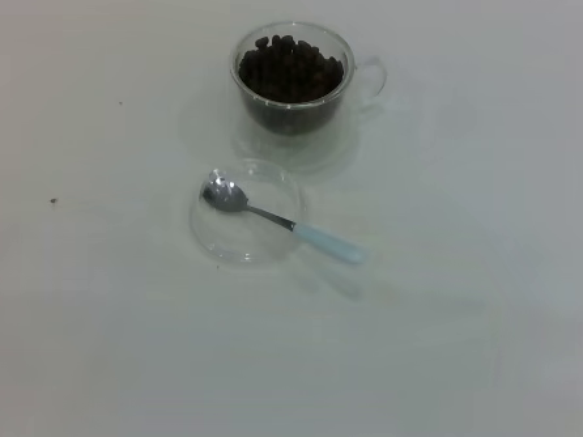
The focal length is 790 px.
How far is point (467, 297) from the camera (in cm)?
54.7
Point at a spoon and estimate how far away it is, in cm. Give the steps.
Pixel: (222, 192)
Opposite edges: (206, 183), (351, 263)
Apparent span = sqrt((351 - 206)**2 + (263 - 183)**2) = 166 px
True span ~ 12.4 cm
Distance from the camera = focal length * true span / apparent span = 790 * 12.4 / 166 = 59.0 cm
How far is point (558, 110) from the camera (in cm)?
64.4
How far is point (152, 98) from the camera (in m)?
0.638
